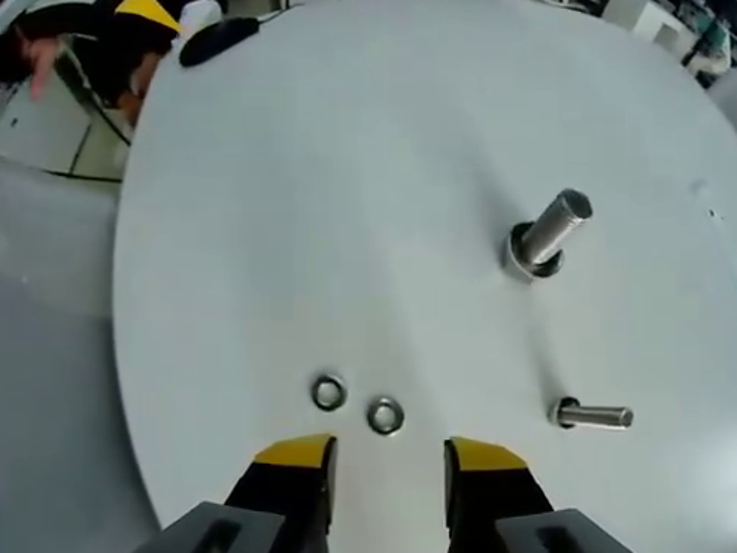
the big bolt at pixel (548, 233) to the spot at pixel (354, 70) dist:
22.9 centimeters.
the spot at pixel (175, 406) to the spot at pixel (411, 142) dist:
23.6 centimeters.
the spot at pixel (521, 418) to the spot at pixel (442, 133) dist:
20.0 centimeters.
